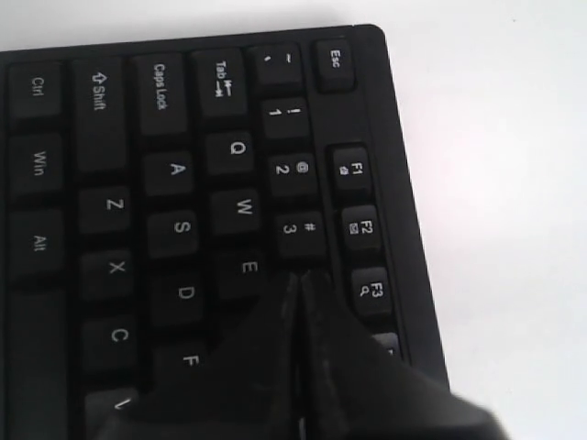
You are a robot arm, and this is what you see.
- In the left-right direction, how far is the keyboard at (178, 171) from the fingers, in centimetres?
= left 3.6
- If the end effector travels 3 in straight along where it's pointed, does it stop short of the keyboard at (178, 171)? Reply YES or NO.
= NO
